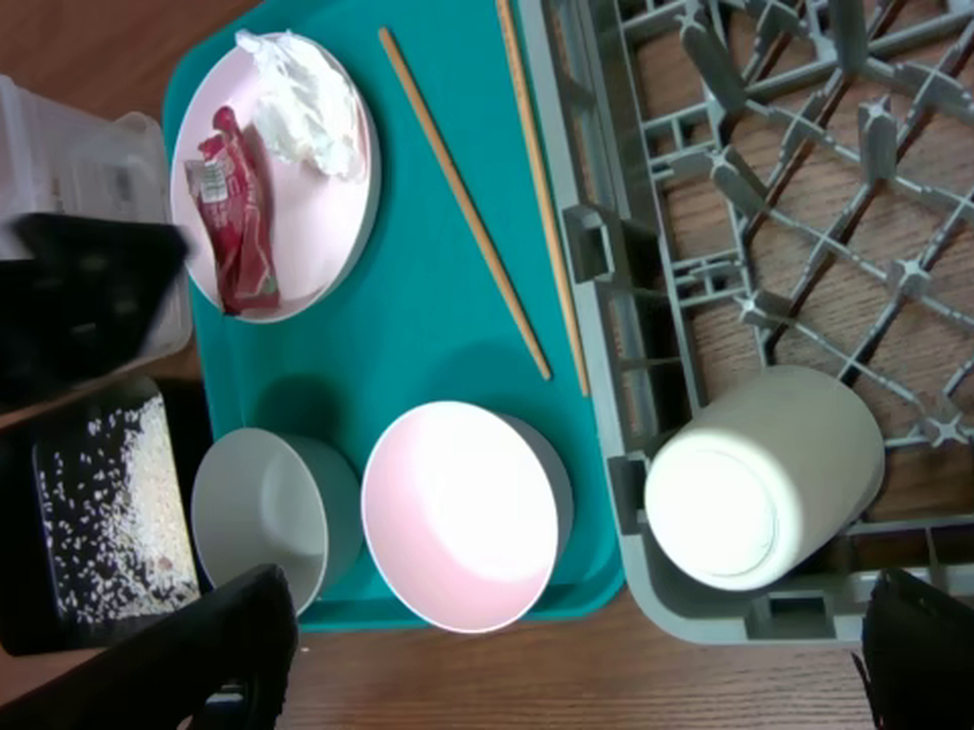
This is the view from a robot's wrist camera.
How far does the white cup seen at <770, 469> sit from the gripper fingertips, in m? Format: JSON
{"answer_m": 0.126}
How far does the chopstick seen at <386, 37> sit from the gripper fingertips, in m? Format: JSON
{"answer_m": 0.402}
